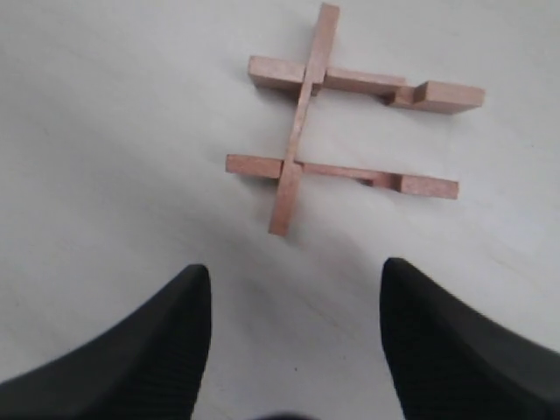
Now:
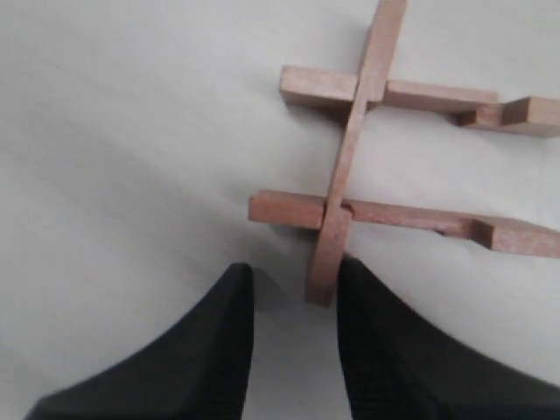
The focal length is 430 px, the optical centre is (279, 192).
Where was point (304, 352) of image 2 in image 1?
[266, 280]
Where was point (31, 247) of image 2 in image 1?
[46, 198]
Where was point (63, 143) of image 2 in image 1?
[73, 114]
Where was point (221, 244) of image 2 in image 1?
[201, 196]
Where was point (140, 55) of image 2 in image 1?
[136, 44]
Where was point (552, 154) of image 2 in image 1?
[456, 127]
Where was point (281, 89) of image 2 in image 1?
[249, 74]
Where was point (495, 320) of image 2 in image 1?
[412, 254]
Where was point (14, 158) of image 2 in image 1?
[32, 126]
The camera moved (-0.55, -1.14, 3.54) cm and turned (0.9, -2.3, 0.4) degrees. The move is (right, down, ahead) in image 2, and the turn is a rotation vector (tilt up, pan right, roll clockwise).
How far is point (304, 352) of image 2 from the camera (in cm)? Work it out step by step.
In image 1: (266, 280)
Lens distortion: small
Corrected for the turn = (266, 280) rotated by (-0.9, 2.3, -0.4) degrees = (284, 287)
Disparity in y = 287 − 352 = -65 px
Pixels from centre = 287 − 192 = 95 px
Depth = (focal length × move down − pixels from centre × move ahead) ÷ disparity = (430 × (-1.14) − 95 × 3.54) ÷ (-65) = (-490.2 − 336.3) ÷ (-65) = -826.5 ÷ (-65) = 12.7 cm
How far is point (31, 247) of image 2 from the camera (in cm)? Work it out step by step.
In image 1: (46, 198)
Lens distortion: small
Corrected for the turn = (46, 198) rotated by (-0.9, 2.3, -0.4) degrees = (68, 206)
Disparity in y = 206 − 247 = -41 px
Pixels from centre = 206 − 192 = 14 px
Depth = (focal length × move down − pixels from centre × move ahead) ÷ disparity = (430 × (-1.14) − 14 × 3.54) ÷ (-41) = (-490.2 − 49.56) ÷ (-41) = -539.76 ÷ (-41) = 13.2 cm
